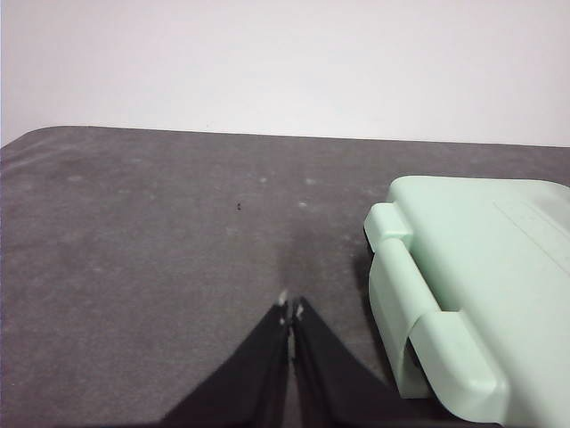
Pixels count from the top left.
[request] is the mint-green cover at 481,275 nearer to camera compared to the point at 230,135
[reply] Yep
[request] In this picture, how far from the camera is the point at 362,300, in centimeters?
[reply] 33.5 centimeters
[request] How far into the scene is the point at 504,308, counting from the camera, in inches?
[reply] 8.0 inches
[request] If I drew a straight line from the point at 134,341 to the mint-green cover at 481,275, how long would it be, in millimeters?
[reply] 226 millimeters
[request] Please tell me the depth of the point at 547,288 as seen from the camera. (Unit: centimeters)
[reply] 21.9 centimeters
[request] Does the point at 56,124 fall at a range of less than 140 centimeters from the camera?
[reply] Yep
